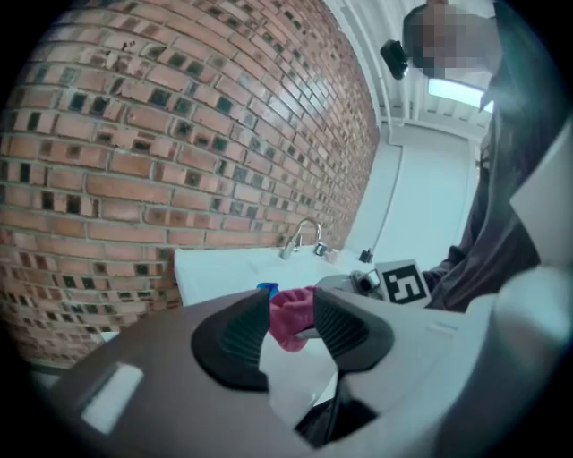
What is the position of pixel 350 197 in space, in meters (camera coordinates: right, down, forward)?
(0.651, -0.308, 1.330)

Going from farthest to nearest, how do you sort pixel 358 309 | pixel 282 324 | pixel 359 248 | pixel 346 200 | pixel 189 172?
pixel 359 248 > pixel 346 200 > pixel 189 172 > pixel 282 324 > pixel 358 309

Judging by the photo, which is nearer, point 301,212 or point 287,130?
point 287,130

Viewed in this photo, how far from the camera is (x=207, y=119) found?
28.6 cm

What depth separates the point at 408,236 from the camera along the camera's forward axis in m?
1.360

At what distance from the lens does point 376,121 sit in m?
1.322

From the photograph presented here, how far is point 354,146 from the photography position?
102.9cm

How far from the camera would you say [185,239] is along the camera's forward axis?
37.1 centimetres

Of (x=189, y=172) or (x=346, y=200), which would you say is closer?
(x=189, y=172)

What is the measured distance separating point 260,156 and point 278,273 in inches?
19.00

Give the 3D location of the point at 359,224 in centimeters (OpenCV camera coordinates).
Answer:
(96.5, -3.2, 171.4)

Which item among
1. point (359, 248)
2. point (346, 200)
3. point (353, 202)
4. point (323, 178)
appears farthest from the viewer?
point (359, 248)

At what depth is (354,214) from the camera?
1.695 metres

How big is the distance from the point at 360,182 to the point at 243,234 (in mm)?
1489

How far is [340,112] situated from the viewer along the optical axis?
0.711 metres

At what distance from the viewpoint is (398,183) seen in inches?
57.81

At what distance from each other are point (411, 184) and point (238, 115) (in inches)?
81.40

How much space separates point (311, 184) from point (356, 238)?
1308mm

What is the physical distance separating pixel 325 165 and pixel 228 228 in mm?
676

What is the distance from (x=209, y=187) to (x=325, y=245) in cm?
86.1

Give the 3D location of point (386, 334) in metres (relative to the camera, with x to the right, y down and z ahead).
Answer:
(0.040, 0.045, 0.039)

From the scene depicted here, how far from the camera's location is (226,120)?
323 millimetres

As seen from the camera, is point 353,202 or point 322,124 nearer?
point 322,124
